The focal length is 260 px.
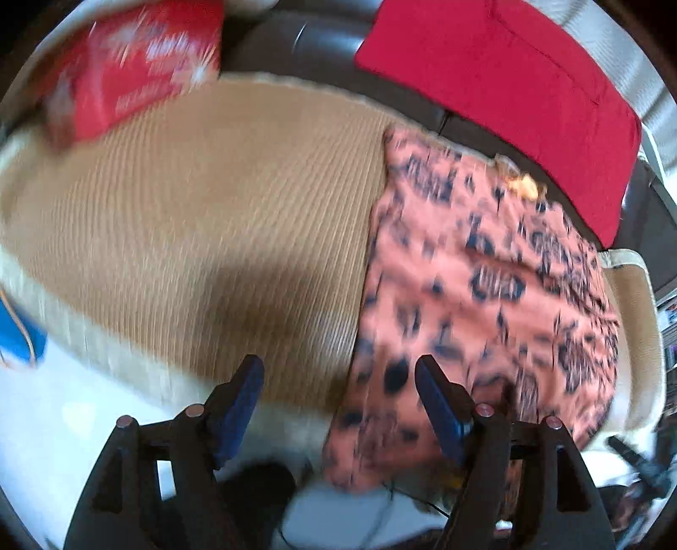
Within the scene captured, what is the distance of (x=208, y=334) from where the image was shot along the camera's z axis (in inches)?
5.93

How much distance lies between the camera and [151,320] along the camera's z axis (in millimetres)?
144

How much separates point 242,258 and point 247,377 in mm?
99

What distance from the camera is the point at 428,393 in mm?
91

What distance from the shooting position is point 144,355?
14.4 cm

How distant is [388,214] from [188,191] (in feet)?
0.548

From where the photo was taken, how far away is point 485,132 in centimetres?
41.6

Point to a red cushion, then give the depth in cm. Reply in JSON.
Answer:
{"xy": [499, 97], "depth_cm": 35.7}

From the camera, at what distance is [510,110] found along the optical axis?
37.1 cm

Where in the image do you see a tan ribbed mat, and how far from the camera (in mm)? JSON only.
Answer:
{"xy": [203, 203], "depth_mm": 175}

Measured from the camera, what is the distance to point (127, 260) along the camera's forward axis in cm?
14.9

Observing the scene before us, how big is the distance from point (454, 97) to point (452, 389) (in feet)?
1.776

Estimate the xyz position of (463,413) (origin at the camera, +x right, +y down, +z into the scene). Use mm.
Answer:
(41, 41, 71)

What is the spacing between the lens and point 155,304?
146 millimetres

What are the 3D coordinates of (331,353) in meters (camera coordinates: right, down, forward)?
(-0.004, 0.041, 0.161)

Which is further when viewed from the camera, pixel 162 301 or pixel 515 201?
pixel 515 201

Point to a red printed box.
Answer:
[131,72]

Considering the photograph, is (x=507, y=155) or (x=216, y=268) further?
(x=507, y=155)

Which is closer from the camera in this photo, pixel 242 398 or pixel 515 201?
pixel 242 398

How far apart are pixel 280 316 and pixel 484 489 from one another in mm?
143
